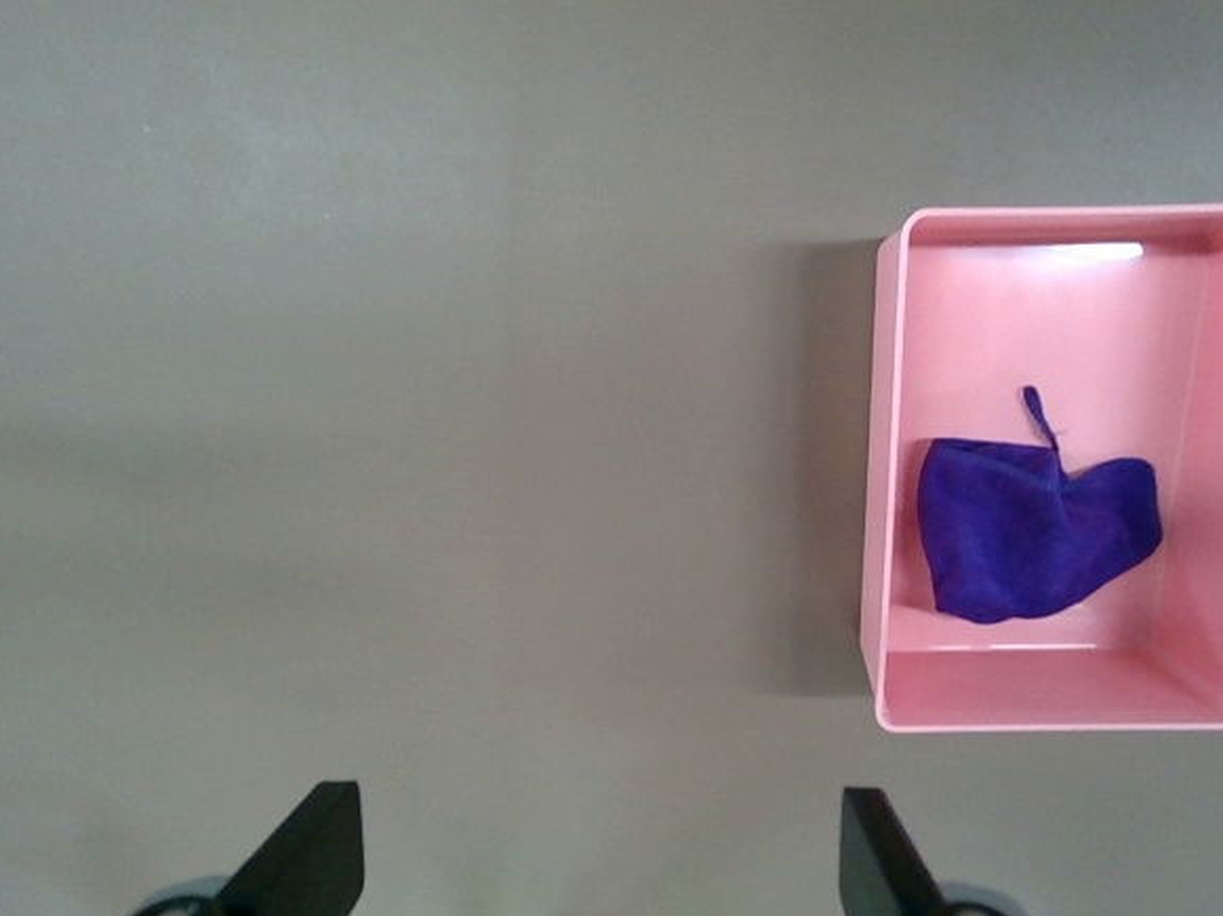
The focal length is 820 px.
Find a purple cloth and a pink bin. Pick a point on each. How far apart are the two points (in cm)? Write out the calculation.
Purple cloth: pixel (1021, 538), depth ≈ 55.0 cm
Pink bin: pixel (1160, 325), depth ≈ 55.2 cm
Gap across the image ≈ 17.5 cm
Depth gap = 55.2 - 55.0 = 0.2 cm
Distance = √(gap across the image² + depth gap²) = √(17.5² + 0.2²) = 17.5 cm
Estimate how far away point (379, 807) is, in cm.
66.9
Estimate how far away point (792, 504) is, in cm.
59.1
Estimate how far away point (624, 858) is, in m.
0.676
